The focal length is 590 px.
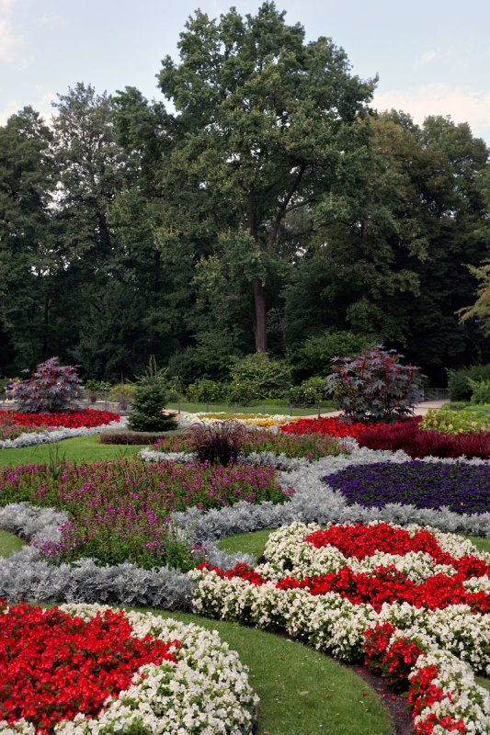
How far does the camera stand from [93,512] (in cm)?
634

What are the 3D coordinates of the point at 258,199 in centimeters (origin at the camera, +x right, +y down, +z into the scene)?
(69, -837, 2930)

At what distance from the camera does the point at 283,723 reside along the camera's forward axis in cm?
328

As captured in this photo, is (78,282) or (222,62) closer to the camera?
(222,62)

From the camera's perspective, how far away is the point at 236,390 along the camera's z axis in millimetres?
25156

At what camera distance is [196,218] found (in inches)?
1141

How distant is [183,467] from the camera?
8633 mm

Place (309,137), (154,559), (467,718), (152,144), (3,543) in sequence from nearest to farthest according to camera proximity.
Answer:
(467,718), (154,559), (3,543), (309,137), (152,144)

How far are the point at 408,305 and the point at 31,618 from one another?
31023 mm

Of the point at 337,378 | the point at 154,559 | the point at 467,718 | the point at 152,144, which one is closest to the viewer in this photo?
the point at 467,718

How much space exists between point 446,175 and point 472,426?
81.0 feet

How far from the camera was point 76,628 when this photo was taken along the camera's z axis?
370 cm

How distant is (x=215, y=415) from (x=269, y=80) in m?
15.3

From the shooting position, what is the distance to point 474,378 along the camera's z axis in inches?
1020

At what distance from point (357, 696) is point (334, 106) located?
1145 inches

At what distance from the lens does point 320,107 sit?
28.2 m

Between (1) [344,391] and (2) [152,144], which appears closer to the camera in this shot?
(1) [344,391]

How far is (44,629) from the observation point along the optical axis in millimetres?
3678

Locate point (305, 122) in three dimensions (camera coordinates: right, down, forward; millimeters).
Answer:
(2574, -10395, 24906)

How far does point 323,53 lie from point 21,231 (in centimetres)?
1993

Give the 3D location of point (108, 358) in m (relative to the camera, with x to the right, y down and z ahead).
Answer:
(-8.04, -0.51, 34.47)

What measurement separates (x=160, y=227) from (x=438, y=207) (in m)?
17.1

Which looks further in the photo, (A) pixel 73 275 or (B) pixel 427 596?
(A) pixel 73 275
